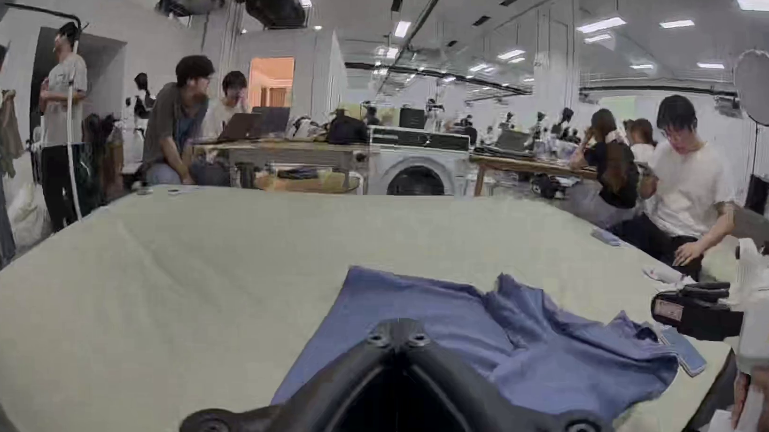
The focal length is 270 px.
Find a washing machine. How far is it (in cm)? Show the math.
Location: (410, 161)
Opposite edges: (369, 160), (468, 163)
Apparent span = √((468 - 369)² + (163 - 160)²) = 99 px
Physical span ≈ 58.3 cm
Distance = focal length · physical span / apparent span = 270 · 58.3 / 99 = 159.0 cm
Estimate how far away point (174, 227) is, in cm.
57.2
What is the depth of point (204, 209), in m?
0.74
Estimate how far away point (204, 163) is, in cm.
142.2
